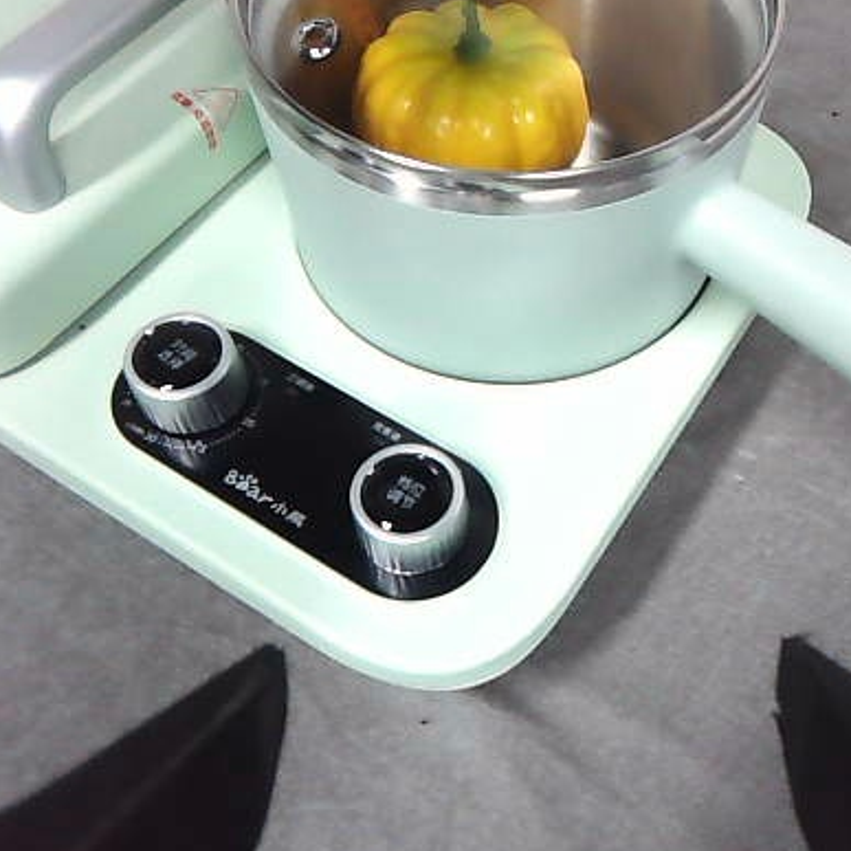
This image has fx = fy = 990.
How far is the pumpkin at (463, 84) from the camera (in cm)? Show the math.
Physical size: about 7.7 cm
Endpoints: (357, 84), (586, 84)
Size in pixels = 586 - 357 = 229 px
Distance = focal length * physical size / size in pixels = 990 * 7.7 / 229 = 33.3 cm
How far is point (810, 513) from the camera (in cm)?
36.4
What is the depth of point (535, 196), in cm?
25.3
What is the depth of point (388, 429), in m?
0.313
